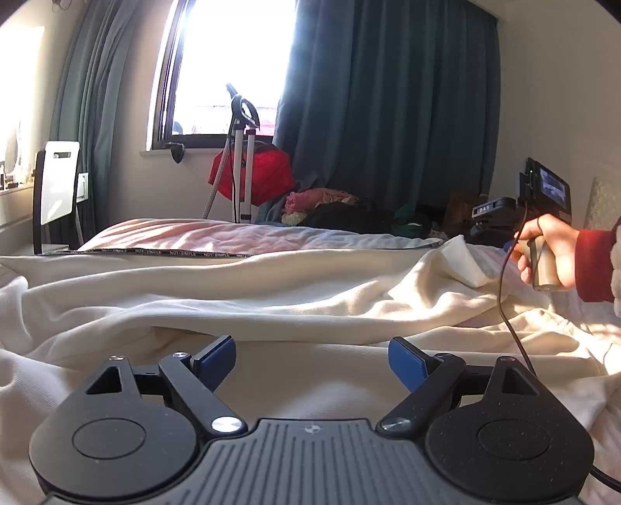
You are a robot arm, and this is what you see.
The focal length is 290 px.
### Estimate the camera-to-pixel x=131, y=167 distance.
1.47 metres

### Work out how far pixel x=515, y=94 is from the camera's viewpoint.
1.45 metres

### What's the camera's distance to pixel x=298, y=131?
1.53 metres

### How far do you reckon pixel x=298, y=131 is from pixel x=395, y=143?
0.62 metres

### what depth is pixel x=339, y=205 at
1.27 metres

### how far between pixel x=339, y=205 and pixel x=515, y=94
1.70 metres

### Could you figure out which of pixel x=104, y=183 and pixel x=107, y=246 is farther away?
pixel x=104, y=183

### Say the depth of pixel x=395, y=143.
1.67 metres

